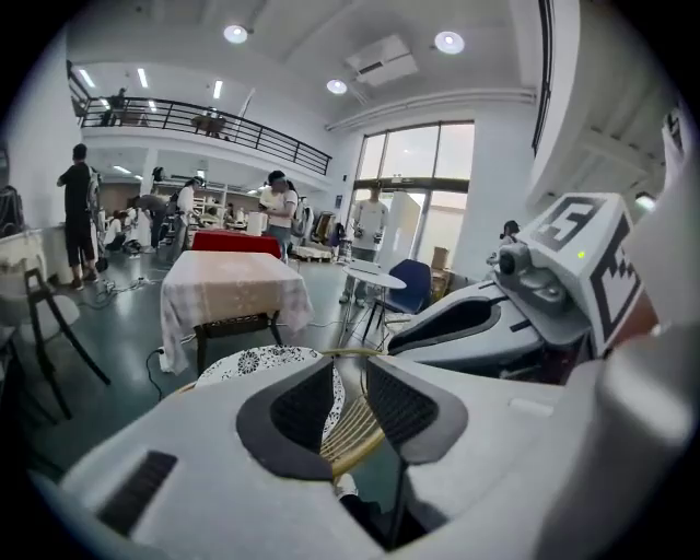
Comparing point x=497, y=209 and point x=354, y=394, the more distant object is point x=497, y=209.
Going straight from point x=348, y=152 to point x=497, y=209 covers 15.7 ft.
From where the picture was taken, point x=418, y=244 is about 12.8 ft away.
From the lens, point x=290, y=138 is about 13.0 ft away.
Between point x=424, y=244 and point x=348, y=152, the one lying at greater depth is point x=348, y=152.
Point x=241, y=152 is at a depth of 10.6 ft.
A straight line from point x=418, y=244 to point x=290, y=138 would be 15.9 ft long.
